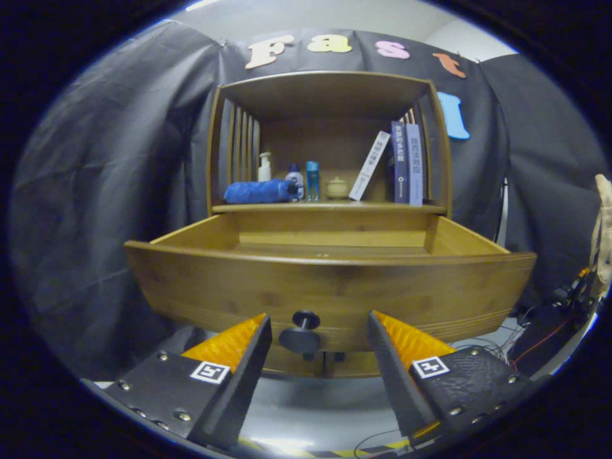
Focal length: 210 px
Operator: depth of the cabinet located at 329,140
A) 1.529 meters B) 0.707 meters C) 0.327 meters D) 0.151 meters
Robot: B)
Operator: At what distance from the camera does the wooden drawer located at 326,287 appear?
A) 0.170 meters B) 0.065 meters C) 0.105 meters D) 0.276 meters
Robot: A)
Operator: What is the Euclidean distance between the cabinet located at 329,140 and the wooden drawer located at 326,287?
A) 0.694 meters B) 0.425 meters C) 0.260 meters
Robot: A)
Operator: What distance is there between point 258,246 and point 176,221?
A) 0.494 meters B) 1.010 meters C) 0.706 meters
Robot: A)
